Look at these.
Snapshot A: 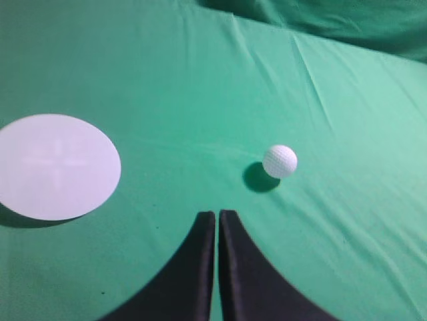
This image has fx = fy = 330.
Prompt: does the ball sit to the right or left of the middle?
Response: right

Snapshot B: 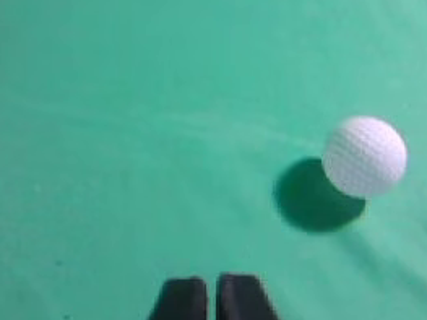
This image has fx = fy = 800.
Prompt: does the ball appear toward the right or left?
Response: right

